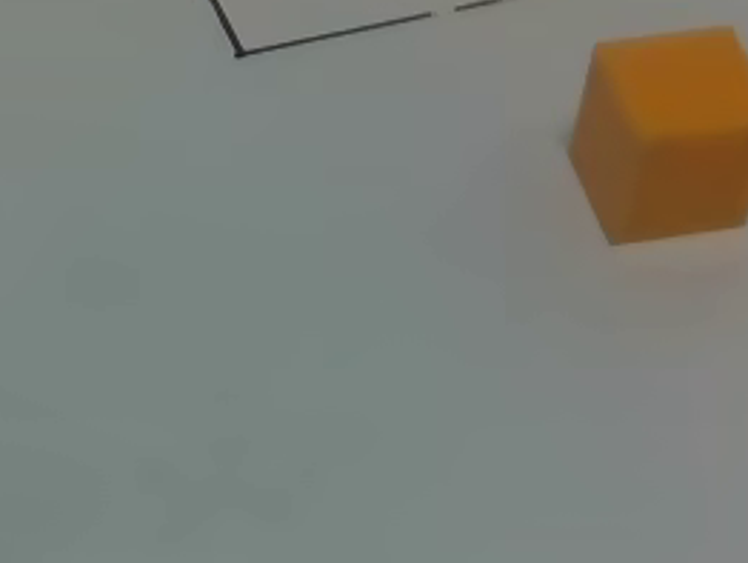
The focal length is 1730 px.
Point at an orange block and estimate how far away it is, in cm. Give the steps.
Pixel: (675, 132)
Edge pixels: (663, 35), (689, 233)
Apparent size = √((689 − 663)² + (233 − 35)²) = 200 px
Physical size ≈ 5.2 cm
Depth = focal length × physical size ÷ apparent size = 1730 × 5.2 ÷ 200 = 45.0 cm
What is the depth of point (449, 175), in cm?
47.9
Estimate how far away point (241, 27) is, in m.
0.52
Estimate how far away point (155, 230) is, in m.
0.47
